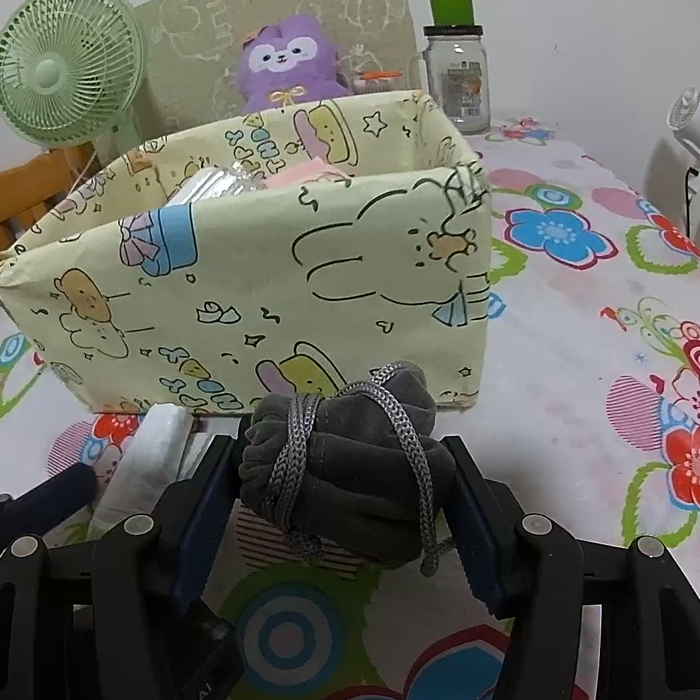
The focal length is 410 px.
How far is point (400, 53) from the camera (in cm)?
48.3
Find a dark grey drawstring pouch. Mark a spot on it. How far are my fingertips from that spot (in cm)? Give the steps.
Where the fingertips would meet: at (340, 453), depth ~ 12.9 cm
Dark grey drawstring pouch: at (352, 468), depth ~ 9.6 cm
Forward = object depth - fingertip depth = 9.6 - 12.9 = -3.3 cm
Right of the fingertips ~ 0.3 cm
Down from the fingertips ~ -0.5 cm
Distance = sqrt(forward**2 + right**2 + down**2) = sqrt((-3.3)**2 + 0.3**2 + (-0.5)**2) = 3.4 cm
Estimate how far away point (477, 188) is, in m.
0.096
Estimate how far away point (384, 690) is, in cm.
8.7
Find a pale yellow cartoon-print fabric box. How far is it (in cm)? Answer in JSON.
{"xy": [209, 307], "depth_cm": 12.7}
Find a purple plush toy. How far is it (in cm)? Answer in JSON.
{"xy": [290, 61], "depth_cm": 41.7}
